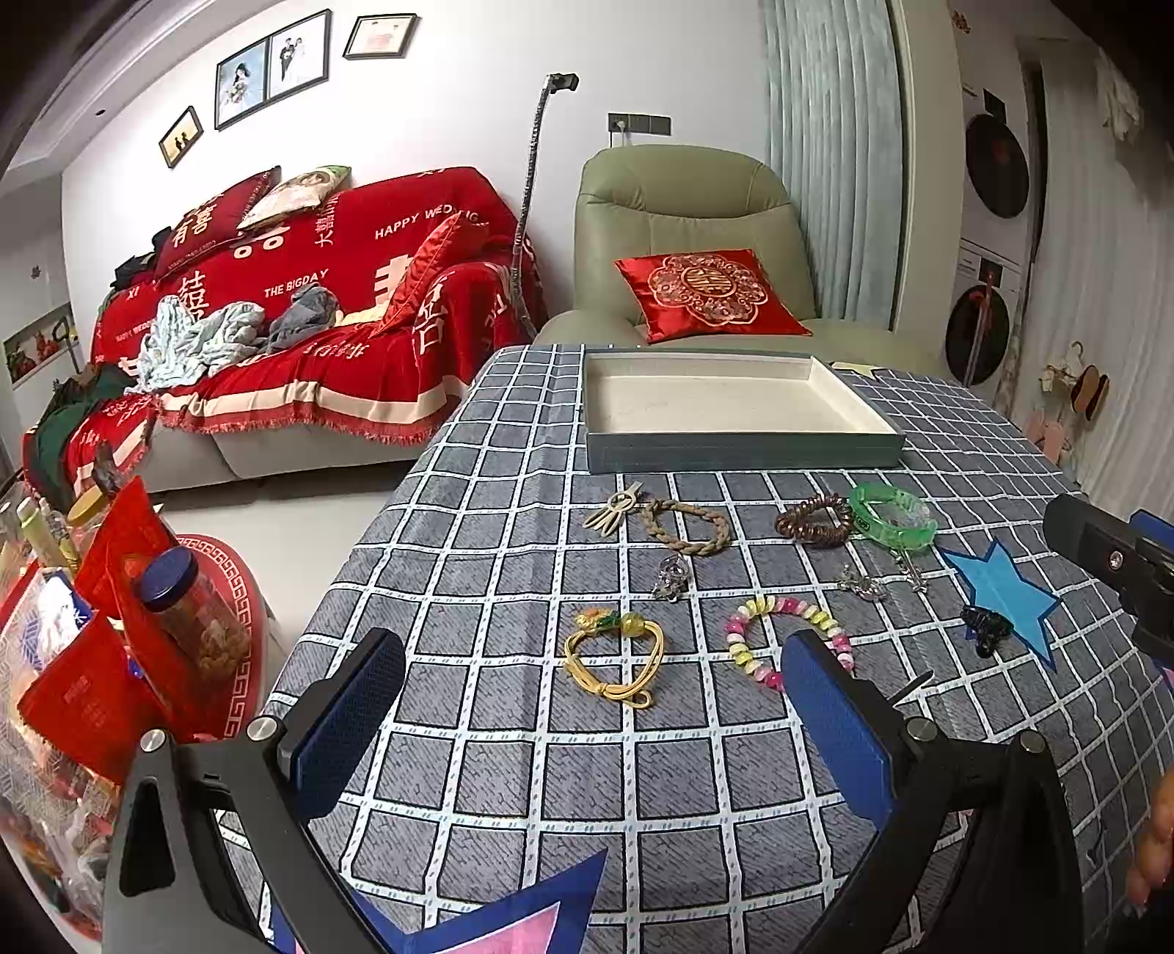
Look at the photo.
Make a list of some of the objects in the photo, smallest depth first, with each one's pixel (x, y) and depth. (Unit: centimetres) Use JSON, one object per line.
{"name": "colorful beaded bracelet", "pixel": [762, 671], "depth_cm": 19.9}
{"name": "silver hair clip", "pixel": [867, 588], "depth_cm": 24.1}
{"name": "silver hair clip", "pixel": [673, 582], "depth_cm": 25.3}
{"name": "brown bead bracelet", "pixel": [794, 523], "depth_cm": 27.6}
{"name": "green bangle", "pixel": [891, 516], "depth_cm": 29.5}
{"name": "tan braided bracelet", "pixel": [650, 512], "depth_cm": 30.0}
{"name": "shallow rectangular box", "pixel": [646, 411], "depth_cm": 43.1}
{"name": "red pillow", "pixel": [457, 240], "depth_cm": 97.6}
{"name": "red pillow", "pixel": [727, 291], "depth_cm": 101.4}
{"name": "green armchair", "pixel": [642, 200], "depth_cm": 117.8}

